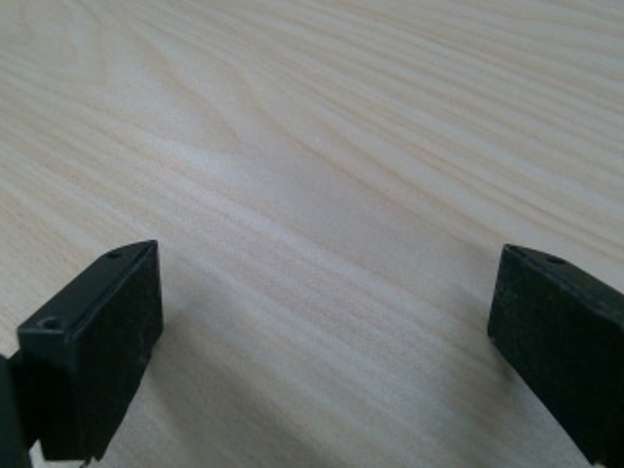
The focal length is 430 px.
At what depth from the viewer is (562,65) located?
0.16 meters

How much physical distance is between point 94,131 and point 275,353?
0.09m

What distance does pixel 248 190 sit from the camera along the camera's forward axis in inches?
4.82

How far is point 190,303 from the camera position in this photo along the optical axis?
0.10 meters

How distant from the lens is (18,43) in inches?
5.75

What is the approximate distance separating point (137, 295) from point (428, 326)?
69 mm

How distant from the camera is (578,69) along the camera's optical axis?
155 mm

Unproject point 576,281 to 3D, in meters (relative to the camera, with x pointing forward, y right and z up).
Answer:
(0.075, 0.045, -0.008)

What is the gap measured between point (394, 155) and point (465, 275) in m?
0.04

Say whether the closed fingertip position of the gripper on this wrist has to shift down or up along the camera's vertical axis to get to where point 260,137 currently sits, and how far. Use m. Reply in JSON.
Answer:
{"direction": "up", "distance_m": 0.037}

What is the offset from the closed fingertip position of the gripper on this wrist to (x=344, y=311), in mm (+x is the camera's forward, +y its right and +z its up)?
(-6, 7, -13)

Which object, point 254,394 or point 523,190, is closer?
point 254,394

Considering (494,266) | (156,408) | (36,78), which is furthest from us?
(36,78)

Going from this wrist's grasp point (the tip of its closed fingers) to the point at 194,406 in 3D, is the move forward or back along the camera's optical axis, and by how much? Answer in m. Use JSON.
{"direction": "back", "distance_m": 0.019}

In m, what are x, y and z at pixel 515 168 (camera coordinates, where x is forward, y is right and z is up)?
(0.132, 0.061, 0.020)

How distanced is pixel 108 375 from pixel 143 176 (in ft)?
0.24

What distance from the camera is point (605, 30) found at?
0.17 meters

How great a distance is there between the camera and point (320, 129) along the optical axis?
0.443 ft

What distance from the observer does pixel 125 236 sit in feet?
0.37

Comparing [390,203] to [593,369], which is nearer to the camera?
[593,369]

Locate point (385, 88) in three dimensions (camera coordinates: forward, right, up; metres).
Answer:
(0.146, 0.025, 0.049)

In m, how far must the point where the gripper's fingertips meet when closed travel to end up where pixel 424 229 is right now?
0.03

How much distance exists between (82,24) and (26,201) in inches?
3.11

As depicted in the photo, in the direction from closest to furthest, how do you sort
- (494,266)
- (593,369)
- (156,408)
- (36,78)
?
(593,369) → (156,408) → (494,266) → (36,78)

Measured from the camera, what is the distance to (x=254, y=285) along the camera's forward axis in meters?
0.11

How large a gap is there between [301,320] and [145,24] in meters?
0.13
